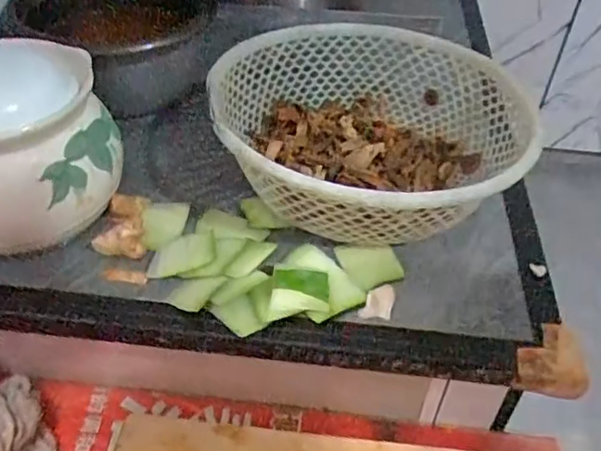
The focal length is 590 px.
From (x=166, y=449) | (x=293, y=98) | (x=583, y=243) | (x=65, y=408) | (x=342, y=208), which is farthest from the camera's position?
(x=583, y=243)

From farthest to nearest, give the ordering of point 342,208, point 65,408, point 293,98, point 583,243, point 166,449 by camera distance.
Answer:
point 583,243 > point 293,98 > point 65,408 > point 166,449 > point 342,208

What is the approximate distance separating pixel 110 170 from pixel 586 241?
176.8cm

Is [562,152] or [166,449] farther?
[562,152]

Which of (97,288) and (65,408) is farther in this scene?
(65,408)

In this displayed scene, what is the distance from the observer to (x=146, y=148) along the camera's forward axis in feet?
1.909

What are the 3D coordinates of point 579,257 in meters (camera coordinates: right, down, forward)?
(0.885, 0.102, 1.864)

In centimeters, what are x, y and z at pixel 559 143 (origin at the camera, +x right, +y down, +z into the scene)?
(86.6, -27.4, 196.0)

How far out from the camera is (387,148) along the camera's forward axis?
1.869 ft

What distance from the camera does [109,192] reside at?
50.3 cm

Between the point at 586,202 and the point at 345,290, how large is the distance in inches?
68.22

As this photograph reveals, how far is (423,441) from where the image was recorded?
0.530 m

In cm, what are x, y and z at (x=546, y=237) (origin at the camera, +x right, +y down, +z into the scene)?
(79.6, 3.7, 189.7)

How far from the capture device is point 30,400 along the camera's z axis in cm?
51.3

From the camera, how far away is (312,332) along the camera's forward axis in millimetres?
447

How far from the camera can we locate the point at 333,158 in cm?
55.5

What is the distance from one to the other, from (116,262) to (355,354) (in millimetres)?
210

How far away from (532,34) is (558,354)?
1624mm

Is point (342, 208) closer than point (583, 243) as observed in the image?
Yes

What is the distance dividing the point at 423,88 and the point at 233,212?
263mm

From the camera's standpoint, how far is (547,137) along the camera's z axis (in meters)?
1.952

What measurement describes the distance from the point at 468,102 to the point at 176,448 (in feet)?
1.427

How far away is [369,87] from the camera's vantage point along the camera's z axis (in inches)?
25.86
